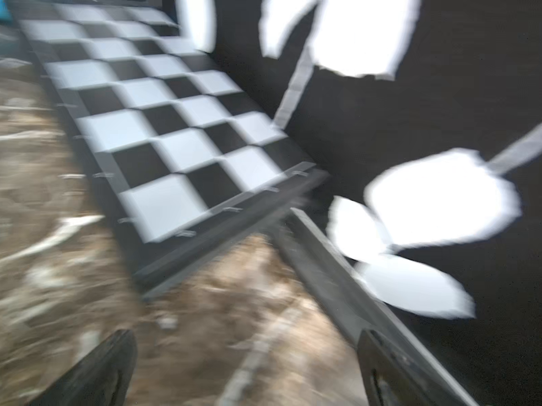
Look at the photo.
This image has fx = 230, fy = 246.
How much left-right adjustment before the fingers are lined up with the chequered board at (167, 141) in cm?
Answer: 6.5 left
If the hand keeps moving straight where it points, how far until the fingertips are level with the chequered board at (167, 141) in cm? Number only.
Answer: 13.1
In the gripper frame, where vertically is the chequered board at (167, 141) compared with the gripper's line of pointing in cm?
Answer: 5.0 up
